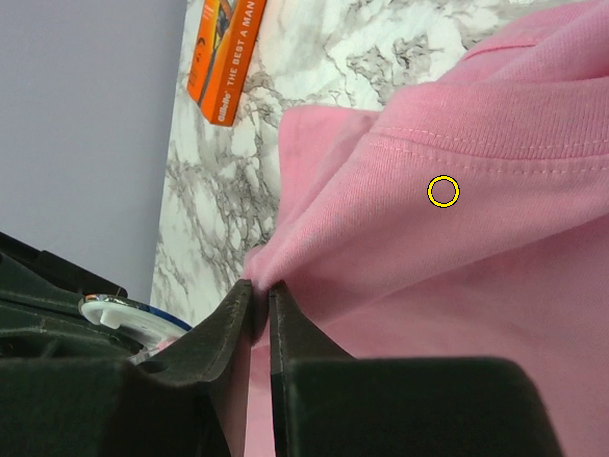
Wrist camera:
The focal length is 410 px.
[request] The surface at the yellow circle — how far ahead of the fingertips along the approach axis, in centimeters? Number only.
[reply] 0.6
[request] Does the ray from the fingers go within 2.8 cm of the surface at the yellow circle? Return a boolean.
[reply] false
